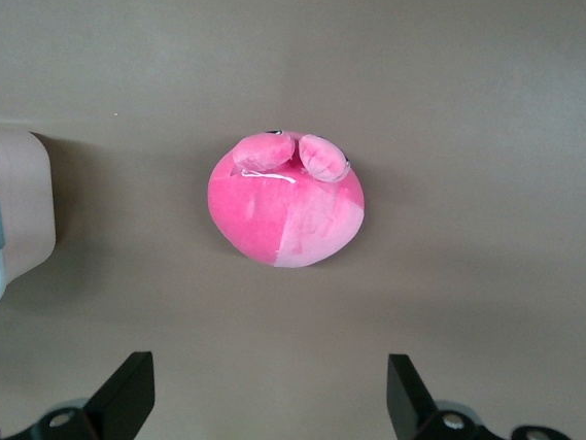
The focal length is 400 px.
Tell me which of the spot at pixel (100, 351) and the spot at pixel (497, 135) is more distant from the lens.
The spot at pixel (100, 351).
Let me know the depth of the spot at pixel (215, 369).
61.2cm.
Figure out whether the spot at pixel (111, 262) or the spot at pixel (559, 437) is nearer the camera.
The spot at pixel (559, 437).
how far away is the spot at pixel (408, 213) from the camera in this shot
54.3cm.
